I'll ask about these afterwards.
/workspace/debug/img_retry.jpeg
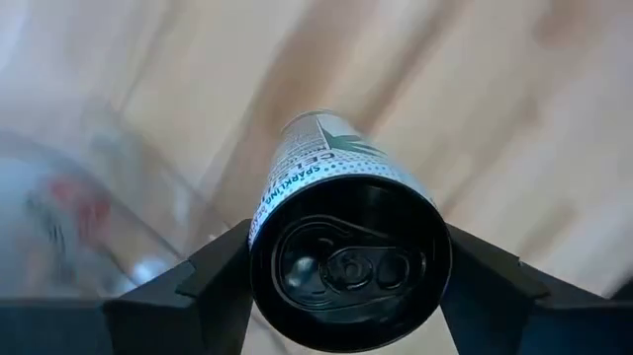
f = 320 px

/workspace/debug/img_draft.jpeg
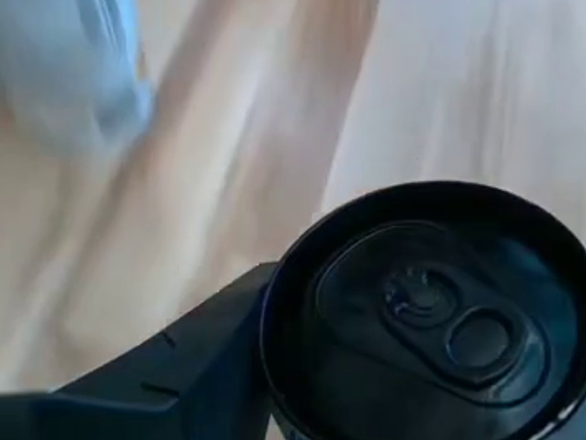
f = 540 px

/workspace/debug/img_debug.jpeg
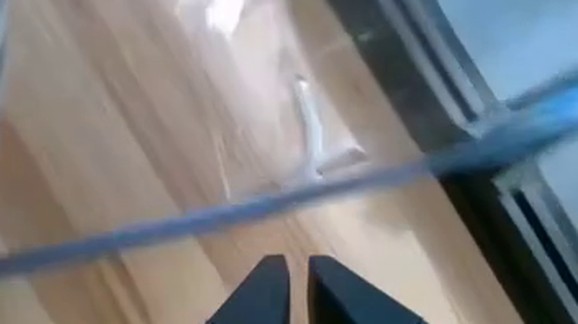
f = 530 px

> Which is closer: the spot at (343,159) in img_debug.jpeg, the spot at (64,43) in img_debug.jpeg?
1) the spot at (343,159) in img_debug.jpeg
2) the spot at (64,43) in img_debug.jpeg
2) the spot at (64,43) in img_debug.jpeg
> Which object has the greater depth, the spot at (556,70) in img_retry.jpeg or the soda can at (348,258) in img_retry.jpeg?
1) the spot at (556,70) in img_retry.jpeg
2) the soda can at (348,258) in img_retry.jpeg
1) the spot at (556,70) in img_retry.jpeg
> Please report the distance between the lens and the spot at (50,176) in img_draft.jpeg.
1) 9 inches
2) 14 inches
1) 9 inches
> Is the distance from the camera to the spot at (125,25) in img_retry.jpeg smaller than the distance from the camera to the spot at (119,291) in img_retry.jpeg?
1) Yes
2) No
1) Yes
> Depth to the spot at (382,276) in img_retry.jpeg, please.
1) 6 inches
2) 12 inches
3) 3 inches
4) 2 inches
3) 3 inches
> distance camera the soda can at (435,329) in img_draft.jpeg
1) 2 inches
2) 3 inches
2) 3 inches
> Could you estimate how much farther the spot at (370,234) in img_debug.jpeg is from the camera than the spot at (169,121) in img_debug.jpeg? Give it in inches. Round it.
1 inch
